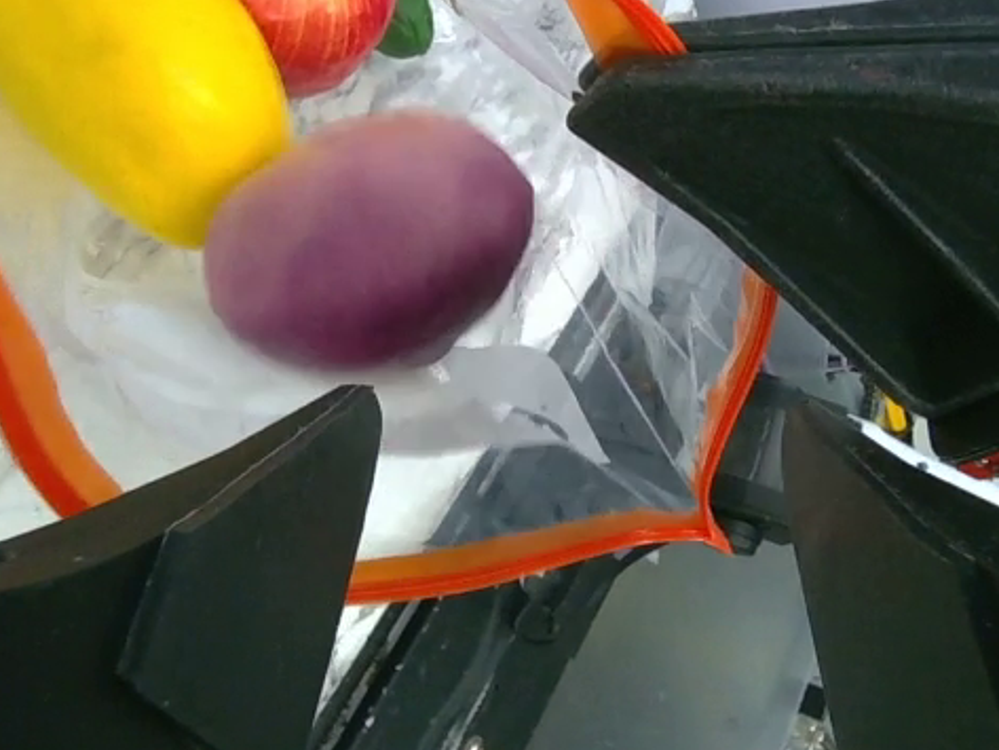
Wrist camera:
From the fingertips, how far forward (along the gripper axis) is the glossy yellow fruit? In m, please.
0.086
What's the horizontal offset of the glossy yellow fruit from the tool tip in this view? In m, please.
left: 0.105
